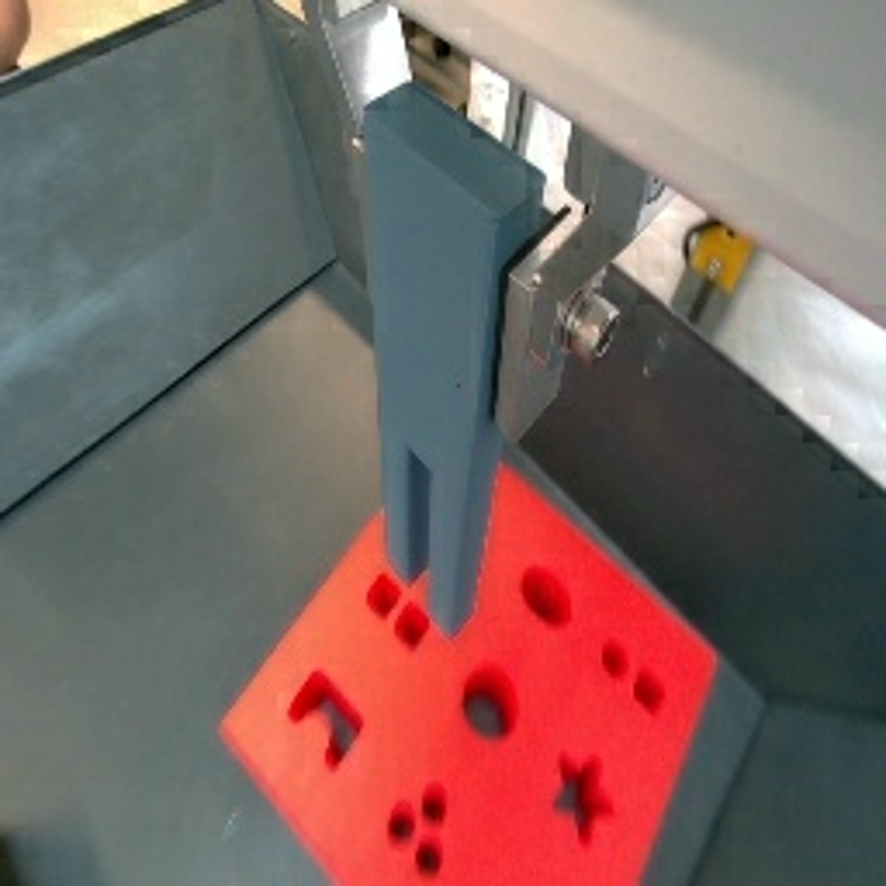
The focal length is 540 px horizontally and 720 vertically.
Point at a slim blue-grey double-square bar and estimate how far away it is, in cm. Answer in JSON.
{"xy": [448, 209], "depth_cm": 11.2}
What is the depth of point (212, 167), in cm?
50.3
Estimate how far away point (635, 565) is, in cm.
44.1
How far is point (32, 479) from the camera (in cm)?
43.1
